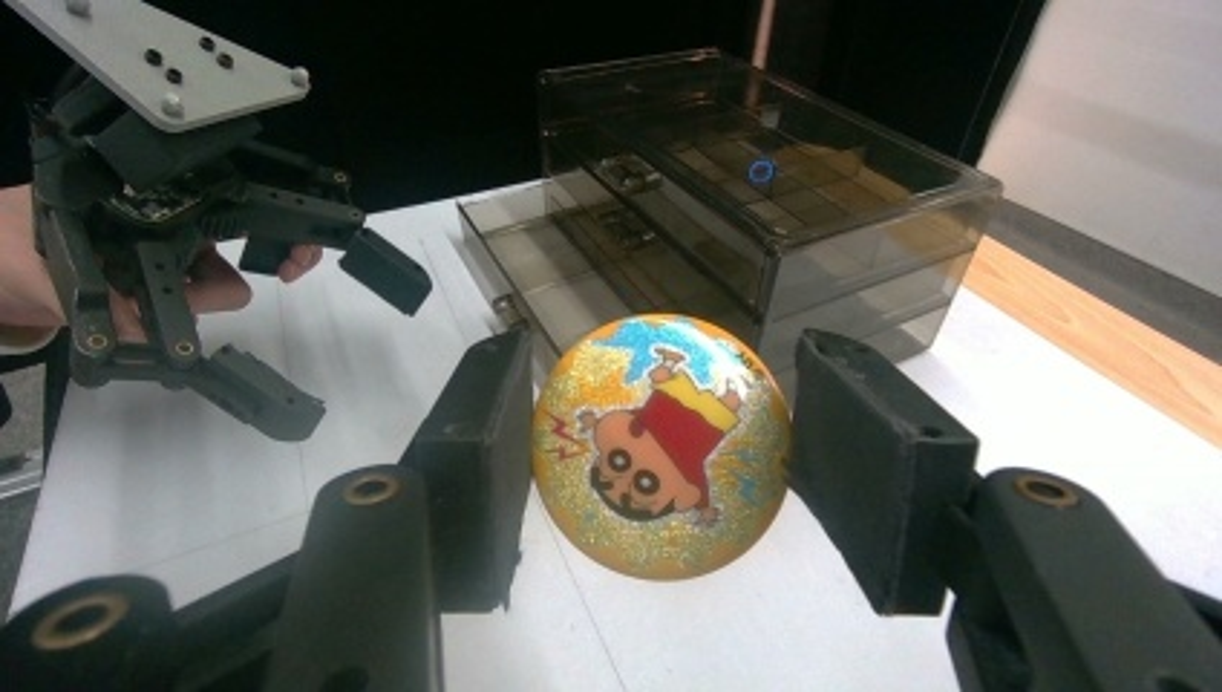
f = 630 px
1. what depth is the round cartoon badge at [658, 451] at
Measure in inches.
The depth is 3.3 inches.
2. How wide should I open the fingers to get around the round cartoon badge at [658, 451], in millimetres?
Looks like 36 millimetres.
